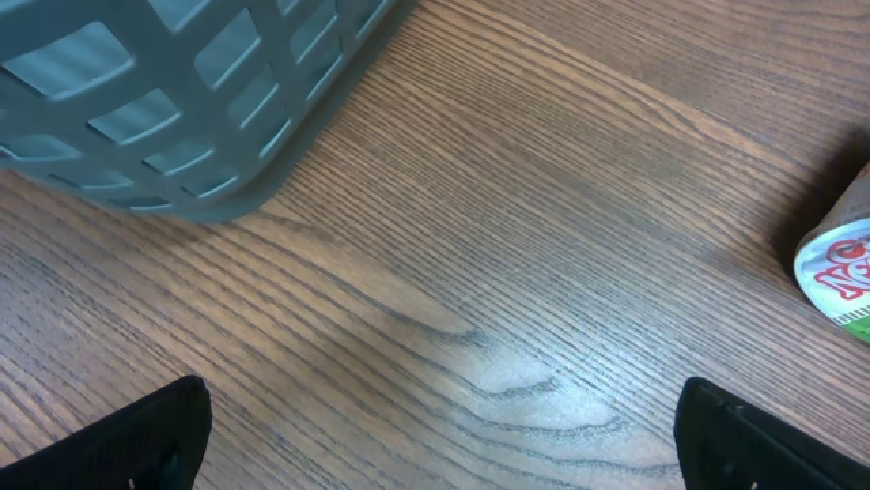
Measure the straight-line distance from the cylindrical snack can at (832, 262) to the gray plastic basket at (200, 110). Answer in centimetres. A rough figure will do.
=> ~24cm
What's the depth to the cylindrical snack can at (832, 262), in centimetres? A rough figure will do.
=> ~18cm
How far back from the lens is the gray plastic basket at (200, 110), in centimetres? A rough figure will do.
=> ~13cm
